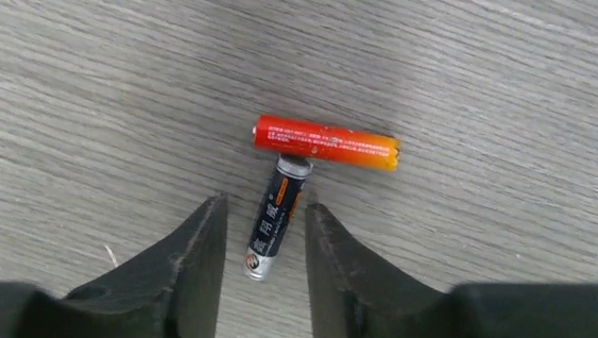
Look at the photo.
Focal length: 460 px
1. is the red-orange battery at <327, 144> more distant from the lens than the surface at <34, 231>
No.
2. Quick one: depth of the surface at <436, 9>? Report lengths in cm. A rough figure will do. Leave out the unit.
13
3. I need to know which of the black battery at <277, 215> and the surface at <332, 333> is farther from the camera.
black battery at <277, 215>
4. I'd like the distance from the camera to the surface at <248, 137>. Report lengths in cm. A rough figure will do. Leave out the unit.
14
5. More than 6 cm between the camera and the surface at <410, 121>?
Yes.
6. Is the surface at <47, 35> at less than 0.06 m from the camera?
No.
